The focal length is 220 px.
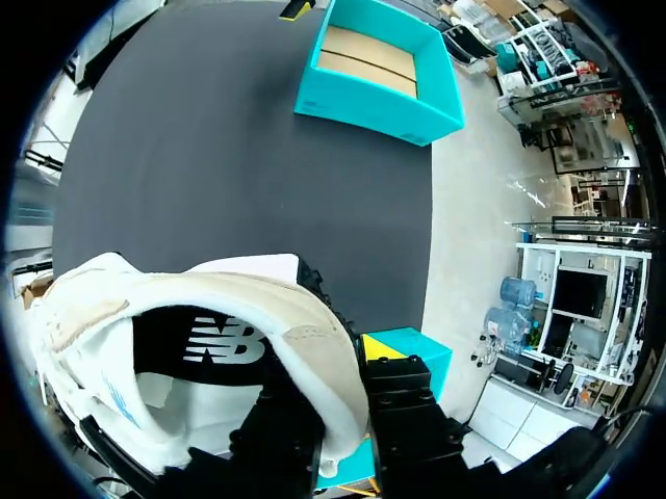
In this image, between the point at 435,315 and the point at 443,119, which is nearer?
the point at 443,119

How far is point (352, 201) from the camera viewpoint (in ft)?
1.308

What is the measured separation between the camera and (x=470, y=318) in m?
1.701

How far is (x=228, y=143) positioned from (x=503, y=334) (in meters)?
2.298

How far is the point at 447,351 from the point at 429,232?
0.262 metres

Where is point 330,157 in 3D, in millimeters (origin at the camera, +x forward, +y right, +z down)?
(377, -32, -184)

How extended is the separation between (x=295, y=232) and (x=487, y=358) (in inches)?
92.05

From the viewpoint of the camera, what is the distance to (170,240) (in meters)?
0.284

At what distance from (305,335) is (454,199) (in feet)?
5.735

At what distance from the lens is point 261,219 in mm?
343

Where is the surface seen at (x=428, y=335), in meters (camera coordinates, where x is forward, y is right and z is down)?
(1.507, 0.612, 0.601)

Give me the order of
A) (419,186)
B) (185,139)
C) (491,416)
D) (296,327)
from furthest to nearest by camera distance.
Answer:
(491,416) > (419,186) > (185,139) > (296,327)

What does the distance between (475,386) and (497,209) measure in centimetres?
200.0

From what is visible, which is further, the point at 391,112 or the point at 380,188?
the point at 380,188

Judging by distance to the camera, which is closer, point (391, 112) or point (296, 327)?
point (296, 327)

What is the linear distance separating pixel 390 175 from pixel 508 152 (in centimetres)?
260.2

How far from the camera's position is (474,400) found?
6.485ft

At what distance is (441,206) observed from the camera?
1473 millimetres

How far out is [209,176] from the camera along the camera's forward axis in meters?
0.302

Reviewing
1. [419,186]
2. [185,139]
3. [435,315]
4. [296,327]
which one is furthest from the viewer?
[435,315]

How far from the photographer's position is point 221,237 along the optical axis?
1.051 ft

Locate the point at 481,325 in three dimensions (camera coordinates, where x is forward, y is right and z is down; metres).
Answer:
(1.783, 1.312, 0.685)

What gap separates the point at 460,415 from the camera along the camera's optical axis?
1912 millimetres
